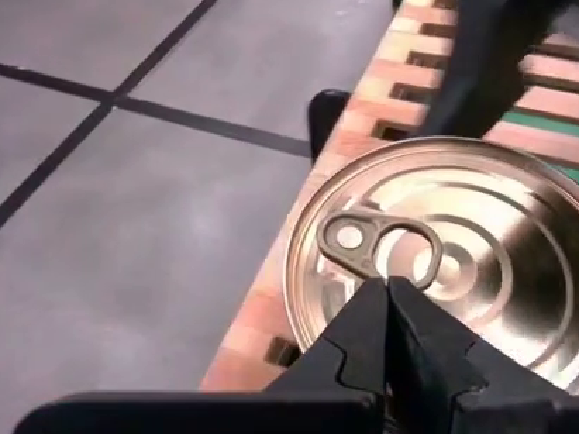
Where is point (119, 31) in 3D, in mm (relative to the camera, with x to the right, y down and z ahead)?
(-666, -733, 1904)

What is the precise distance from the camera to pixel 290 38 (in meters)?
1.735

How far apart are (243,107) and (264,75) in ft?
0.545

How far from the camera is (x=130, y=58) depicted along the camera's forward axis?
180.0cm

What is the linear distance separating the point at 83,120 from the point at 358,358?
1757 mm

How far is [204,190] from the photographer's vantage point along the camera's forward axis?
1399mm

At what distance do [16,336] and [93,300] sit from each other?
7.85 inches

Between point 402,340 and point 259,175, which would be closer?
point 402,340

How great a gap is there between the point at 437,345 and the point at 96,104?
1.796 m

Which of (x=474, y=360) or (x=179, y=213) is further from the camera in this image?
(x=179, y=213)

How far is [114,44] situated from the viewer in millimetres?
1863

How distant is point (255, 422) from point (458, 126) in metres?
0.129

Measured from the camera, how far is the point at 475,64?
0.422 feet

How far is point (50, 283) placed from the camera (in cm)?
130.9

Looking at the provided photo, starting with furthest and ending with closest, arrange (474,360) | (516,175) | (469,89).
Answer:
(469,89) > (516,175) > (474,360)

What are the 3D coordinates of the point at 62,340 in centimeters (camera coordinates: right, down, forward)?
(-56.6, 31.1, 121.8)

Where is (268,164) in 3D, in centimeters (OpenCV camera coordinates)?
(-6.0, -16.2, 142.2)

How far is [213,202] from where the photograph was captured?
4.512ft

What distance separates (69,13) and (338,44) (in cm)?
115.2

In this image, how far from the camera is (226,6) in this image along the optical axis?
6.216 ft

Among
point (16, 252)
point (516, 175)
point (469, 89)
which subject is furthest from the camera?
point (16, 252)

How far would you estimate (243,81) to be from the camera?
164.6 cm

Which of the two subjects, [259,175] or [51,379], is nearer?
[51,379]
